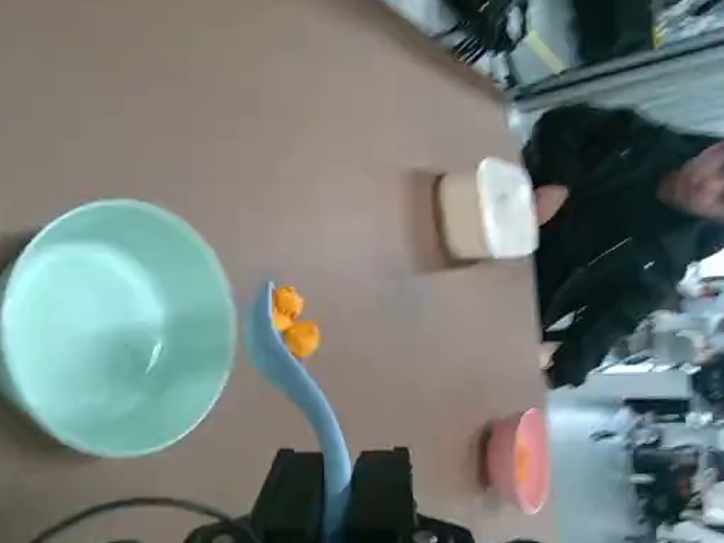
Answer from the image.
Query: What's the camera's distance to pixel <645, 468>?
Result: 6537 millimeters.
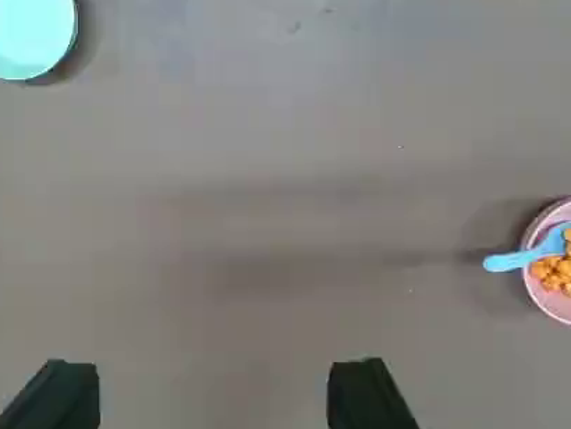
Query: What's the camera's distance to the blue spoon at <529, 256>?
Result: 545 millimeters.
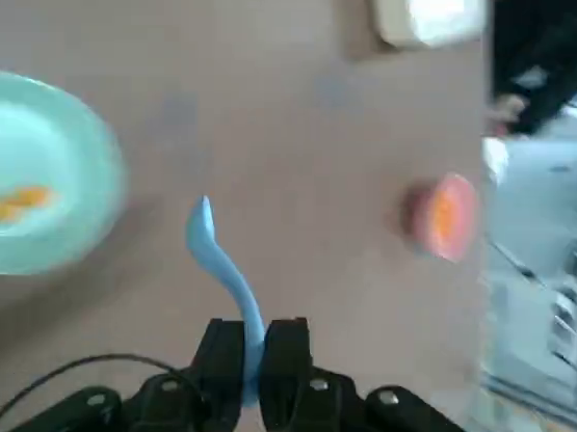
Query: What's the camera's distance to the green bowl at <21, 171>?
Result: 276 millimeters.
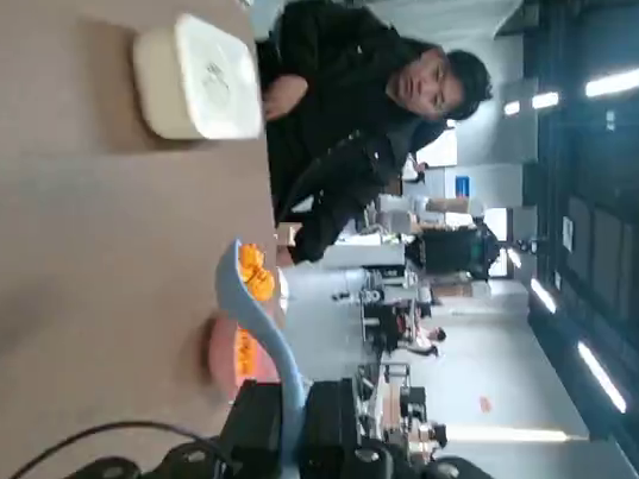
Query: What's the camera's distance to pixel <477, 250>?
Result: 2305 millimeters.
